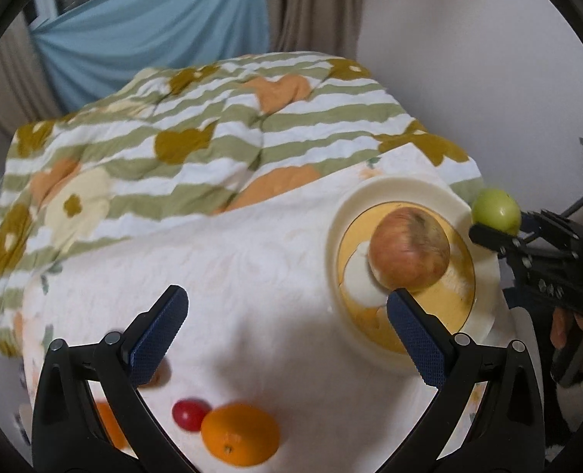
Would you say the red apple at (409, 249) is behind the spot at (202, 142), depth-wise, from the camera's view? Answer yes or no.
no
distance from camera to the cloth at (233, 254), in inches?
That's 8.9 in.
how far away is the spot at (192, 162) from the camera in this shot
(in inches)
The spot at (192, 162) sits about 18.5 in away.
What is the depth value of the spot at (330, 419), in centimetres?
I'd say 15.6 cm.
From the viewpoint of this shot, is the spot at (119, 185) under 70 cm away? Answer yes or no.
yes
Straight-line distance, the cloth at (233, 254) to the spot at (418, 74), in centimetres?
They're about 94.3 cm apart.
